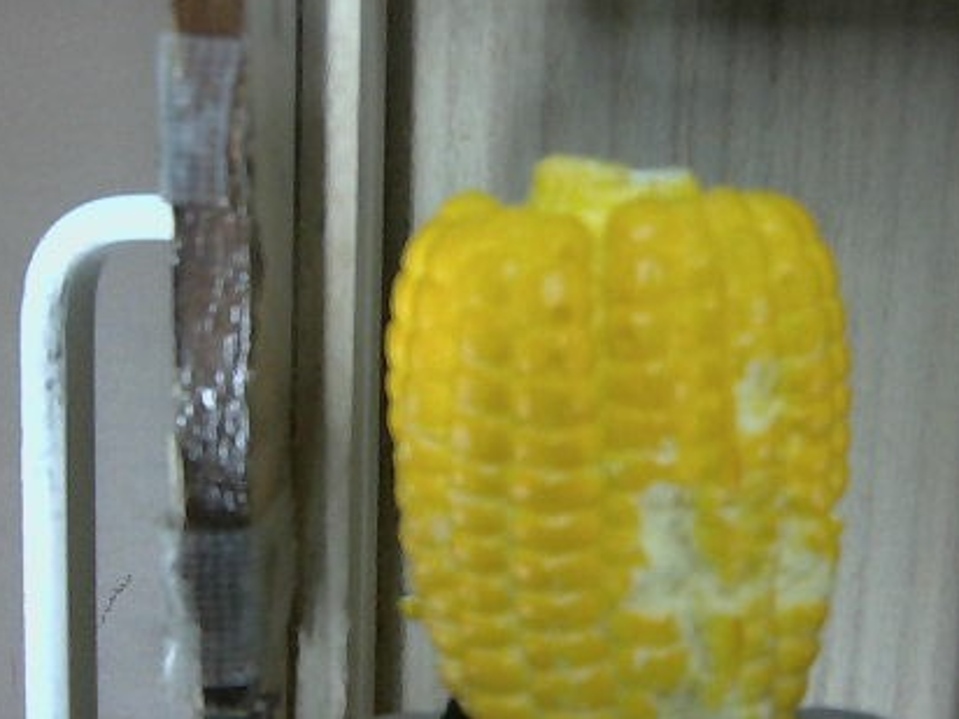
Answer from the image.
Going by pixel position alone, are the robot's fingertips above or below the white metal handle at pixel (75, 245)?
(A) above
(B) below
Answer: (B)
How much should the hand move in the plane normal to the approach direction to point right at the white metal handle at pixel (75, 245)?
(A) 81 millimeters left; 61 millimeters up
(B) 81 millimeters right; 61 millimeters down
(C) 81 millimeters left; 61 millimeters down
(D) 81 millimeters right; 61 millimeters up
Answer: (A)
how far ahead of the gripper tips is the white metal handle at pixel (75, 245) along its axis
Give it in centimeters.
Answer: 1.4 centimeters
